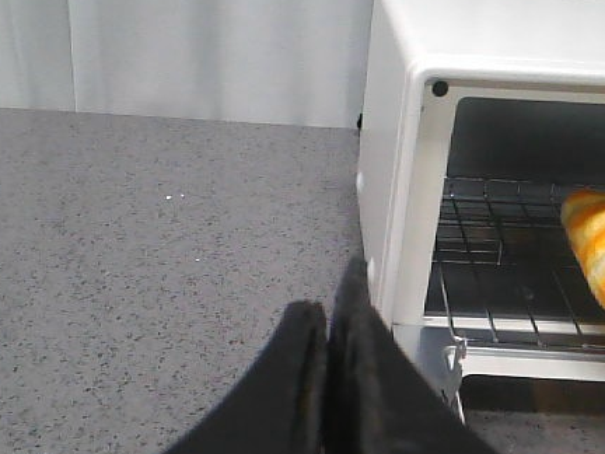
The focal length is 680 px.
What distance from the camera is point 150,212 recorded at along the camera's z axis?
59.1 cm

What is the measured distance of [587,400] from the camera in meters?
0.415

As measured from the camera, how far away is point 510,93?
1.071ft

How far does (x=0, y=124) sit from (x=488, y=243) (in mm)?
515

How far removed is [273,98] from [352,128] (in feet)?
0.308

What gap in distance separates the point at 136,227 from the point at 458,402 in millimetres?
314

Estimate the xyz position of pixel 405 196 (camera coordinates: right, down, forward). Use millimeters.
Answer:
(54, -16, 359)

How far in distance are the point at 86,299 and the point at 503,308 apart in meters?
0.282

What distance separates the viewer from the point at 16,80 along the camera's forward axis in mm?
752

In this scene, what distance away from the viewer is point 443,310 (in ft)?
1.381

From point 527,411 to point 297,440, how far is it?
0.366 metres

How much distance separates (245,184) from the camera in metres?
0.643

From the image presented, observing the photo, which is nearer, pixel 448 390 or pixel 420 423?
pixel 420 423

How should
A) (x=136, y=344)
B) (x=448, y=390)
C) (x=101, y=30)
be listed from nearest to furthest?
(x=448, y=390) → (x=136, y=344) → (x=101, y=30)

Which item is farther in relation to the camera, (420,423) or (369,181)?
(369,181)

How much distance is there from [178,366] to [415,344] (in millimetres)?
147

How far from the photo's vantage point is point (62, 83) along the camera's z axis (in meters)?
0.750

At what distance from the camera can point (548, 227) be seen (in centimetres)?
52.5

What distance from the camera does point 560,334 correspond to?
40.7cm

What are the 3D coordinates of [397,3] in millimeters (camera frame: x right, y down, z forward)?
(60, -141, 426)

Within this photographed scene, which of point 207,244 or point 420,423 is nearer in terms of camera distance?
point 420,423

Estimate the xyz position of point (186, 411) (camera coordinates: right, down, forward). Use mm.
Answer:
(-65, 105, 402)

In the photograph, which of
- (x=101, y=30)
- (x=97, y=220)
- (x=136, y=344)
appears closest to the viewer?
(x=136, y=344)
